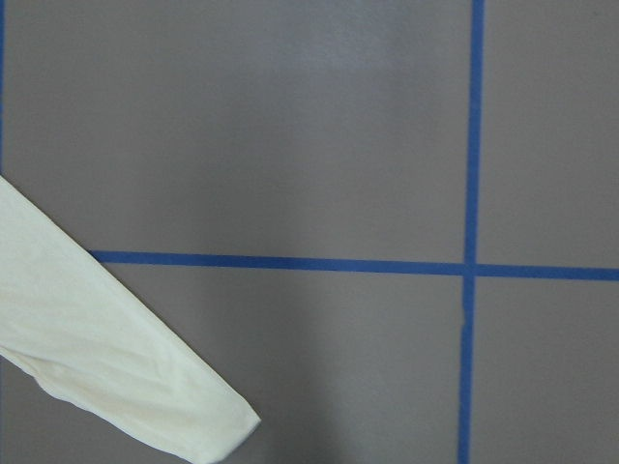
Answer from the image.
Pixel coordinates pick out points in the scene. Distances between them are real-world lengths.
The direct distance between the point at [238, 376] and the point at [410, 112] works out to 25.8 cm.
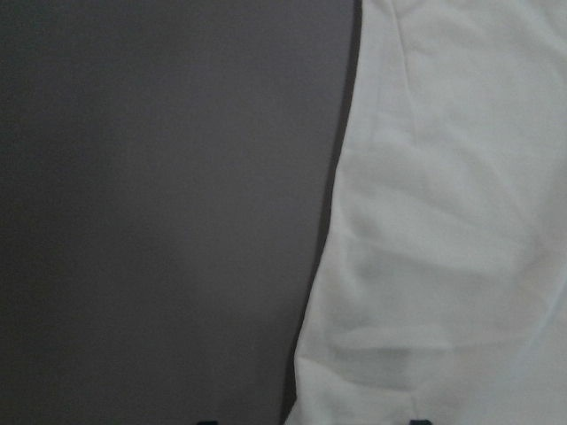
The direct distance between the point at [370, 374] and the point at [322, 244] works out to 5.0 cm.
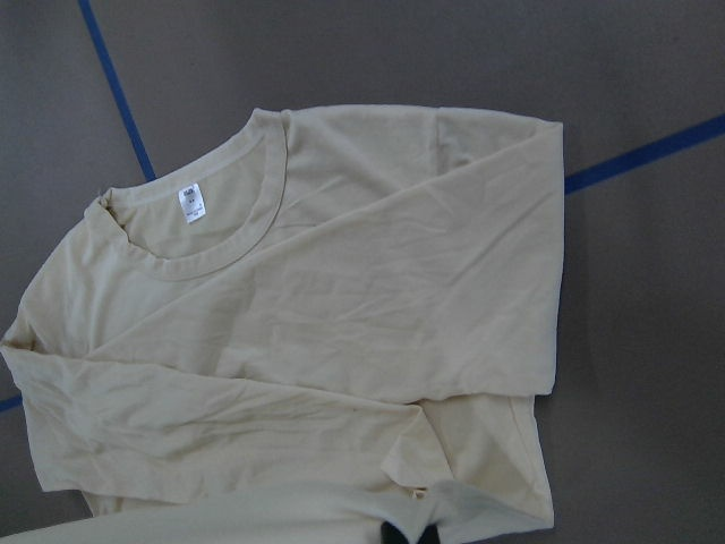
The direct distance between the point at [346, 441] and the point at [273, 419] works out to 5.9 cm.
